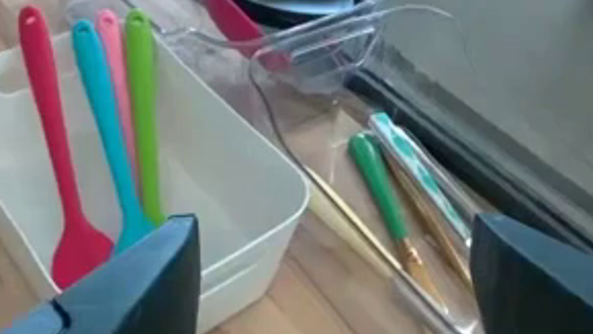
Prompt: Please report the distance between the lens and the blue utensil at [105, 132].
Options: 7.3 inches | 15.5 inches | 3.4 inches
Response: 15.5 inches

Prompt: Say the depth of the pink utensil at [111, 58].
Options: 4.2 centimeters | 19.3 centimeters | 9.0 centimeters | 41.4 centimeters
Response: 41.4 centimeters

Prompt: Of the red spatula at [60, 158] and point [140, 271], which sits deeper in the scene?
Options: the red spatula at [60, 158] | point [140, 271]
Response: the red spatula at [60, 158]

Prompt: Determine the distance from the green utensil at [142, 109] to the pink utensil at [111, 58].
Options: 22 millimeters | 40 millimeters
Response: 40 millimeters

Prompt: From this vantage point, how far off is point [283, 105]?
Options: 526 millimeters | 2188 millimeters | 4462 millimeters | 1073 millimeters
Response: 526 millimeters

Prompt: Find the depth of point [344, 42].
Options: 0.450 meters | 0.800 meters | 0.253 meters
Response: 0.450 meters

